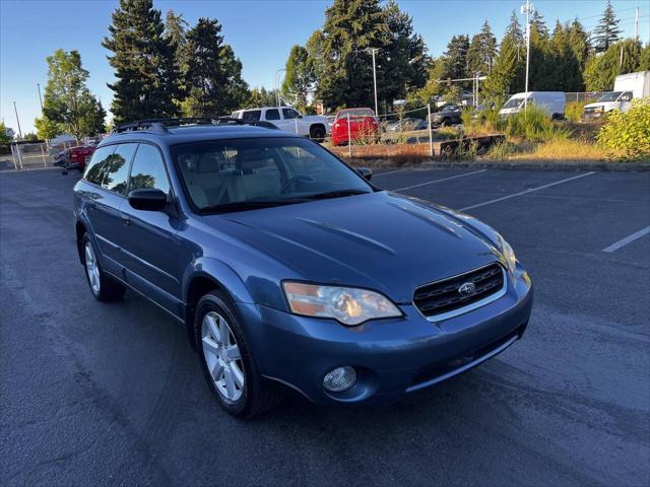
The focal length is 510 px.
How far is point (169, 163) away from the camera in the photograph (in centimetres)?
360

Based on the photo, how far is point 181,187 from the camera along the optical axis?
345cm

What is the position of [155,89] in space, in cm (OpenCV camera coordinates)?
(-1557, -1417, 4688)

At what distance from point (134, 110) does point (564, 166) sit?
42.9 metres

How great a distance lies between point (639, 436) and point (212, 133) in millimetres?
3407

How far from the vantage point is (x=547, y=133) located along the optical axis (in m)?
16.1

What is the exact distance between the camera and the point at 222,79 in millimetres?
52438

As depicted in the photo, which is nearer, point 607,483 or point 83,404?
point 607,483

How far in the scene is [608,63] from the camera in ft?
190

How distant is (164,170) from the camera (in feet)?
11.9

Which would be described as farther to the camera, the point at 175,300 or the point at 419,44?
the point at 419,44

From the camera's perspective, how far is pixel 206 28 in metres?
50.4

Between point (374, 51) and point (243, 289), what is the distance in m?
40.9

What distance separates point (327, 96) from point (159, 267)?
44.4 meters

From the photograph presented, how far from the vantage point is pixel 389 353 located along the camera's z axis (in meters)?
2.33

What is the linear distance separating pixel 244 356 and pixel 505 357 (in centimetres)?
184

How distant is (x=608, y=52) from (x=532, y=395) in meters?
68.6

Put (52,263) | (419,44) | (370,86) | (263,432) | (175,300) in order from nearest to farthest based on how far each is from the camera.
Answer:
(263,432) → (175,300) → (52,263) → (370,86) → (419,44)

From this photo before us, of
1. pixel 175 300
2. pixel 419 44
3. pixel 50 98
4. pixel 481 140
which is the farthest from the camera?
pixel 419 44

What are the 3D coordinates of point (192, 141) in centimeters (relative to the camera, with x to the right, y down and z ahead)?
(-99, -76, 379)

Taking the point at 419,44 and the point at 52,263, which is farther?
the point at 419,44

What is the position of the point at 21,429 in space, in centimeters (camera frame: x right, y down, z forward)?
(-176, 108, 296)

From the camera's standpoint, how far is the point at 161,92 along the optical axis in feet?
155
